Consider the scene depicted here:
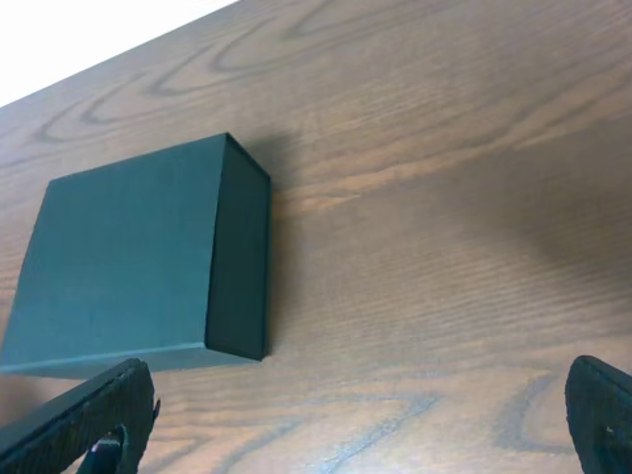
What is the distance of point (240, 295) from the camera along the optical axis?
0.35 meters

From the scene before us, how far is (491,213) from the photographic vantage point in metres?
0.34

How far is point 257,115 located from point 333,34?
0.13m

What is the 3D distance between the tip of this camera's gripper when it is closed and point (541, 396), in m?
0.24

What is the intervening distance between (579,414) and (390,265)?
0.27m

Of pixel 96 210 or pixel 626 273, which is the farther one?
pixel 96 210

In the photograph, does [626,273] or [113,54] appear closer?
[626,273]

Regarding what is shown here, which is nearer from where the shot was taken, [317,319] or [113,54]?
[317,319]

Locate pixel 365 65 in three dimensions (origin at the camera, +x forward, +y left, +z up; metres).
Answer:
(0.448, -0.053, 0.182)

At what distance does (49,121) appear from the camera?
641mm

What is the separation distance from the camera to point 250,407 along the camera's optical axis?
0.36 m

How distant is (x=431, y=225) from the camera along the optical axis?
0.35 m

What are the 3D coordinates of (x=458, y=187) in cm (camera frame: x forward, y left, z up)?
(35.5, -12.2, 4.2)

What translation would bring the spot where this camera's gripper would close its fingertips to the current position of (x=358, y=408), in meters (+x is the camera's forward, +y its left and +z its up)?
(0.229, -0.025, -0.096)

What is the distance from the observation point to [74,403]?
0.08m

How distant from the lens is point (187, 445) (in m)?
0.37

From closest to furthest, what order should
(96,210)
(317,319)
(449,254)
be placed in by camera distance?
1. (449,254)
2. (317,319)
3. (96,210)

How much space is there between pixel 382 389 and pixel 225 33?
0.48 metres

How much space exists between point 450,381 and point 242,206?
21.9 cm

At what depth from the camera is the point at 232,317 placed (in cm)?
33.2

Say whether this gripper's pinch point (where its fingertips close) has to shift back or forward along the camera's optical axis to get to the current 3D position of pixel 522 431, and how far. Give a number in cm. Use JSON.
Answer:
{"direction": "forward", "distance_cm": 17.9}

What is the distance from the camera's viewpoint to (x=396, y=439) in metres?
0.30

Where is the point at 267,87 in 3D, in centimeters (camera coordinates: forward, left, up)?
(49.2, 5.4, 17.1)

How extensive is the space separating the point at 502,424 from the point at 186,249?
25.8 cm

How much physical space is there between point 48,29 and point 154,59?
0.528ft

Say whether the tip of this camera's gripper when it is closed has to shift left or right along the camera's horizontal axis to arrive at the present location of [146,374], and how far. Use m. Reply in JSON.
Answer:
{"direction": "left", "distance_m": 0.046}

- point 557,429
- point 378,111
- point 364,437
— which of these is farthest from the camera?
point 378,111
